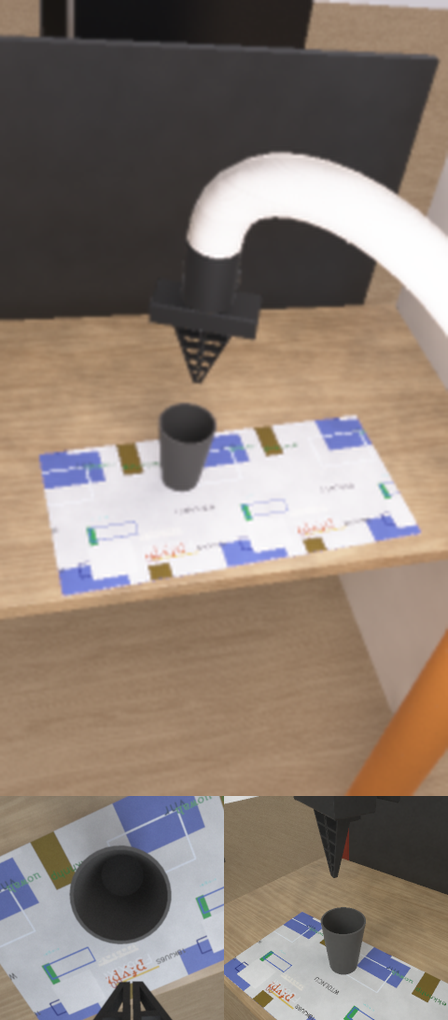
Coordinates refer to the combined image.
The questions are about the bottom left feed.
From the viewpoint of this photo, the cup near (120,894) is thirty-one centimetres away.
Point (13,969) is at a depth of thirty-five centimetres.
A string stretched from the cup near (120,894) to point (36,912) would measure eleven centimetres.
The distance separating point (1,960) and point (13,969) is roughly two centimetres.
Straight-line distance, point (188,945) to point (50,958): eighteen centimetres.
